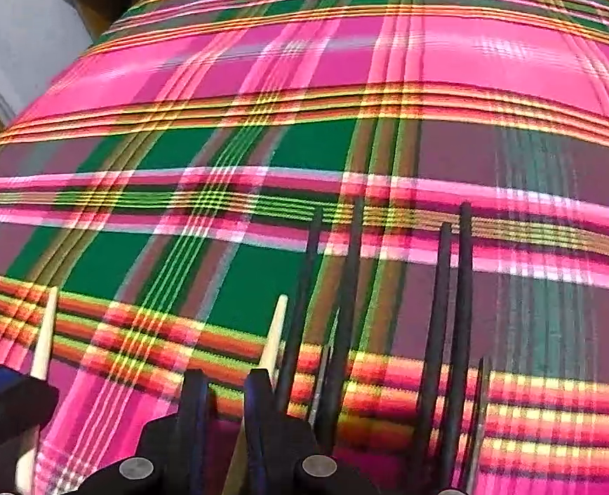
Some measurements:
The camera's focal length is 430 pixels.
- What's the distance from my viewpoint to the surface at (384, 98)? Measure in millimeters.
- 205 mm
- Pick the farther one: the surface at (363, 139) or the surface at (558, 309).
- the surface at (363, 139)
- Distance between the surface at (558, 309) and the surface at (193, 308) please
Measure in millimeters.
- 129 mm
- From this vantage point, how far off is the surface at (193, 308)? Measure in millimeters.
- 151 mm
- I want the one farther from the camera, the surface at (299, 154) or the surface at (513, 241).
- the surface at (299, 154)
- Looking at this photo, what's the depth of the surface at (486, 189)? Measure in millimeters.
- 162 mm
